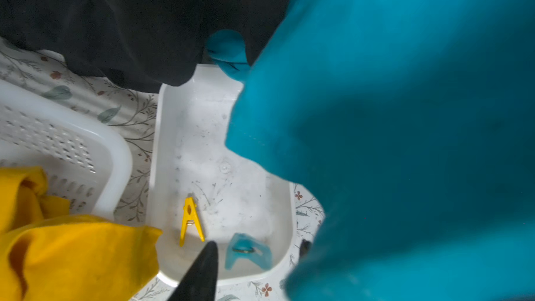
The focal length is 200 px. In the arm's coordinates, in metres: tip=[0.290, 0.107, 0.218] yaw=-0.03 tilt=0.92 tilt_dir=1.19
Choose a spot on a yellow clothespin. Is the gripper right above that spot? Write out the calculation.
Yellow clothespin: at (190, 222)
Going straight down, the gripper lands at: (201, 235)
Offset right in the image ≈ -0.015 m
Offset up in the image ≈ 0.015 m
Image right, in the arm's axes = (cos(yaw), sin(yaw)) = (cos(-0.03), sin(-0.03)) = (1.000, -0.030)
Image up, in the arm's axes = (-sin(yaw), cos(yaw)) = (0.030, 1.000)
Move = offset right × image right + offset up × image up = -0.015 × (1.000, -0.030) + 0.015 × (0.030, 1.000) = (-0.015, 0.015) m
Target = tip + move = (0.290, 0.107) + (-0.015, 0.015) = (0.275, 0.122) m
Distance to move = √((-0.015)² + 0.015²) = 0.021 m
Lined up (within 0.02 m)? 0.021 ≥ 0.02, so no
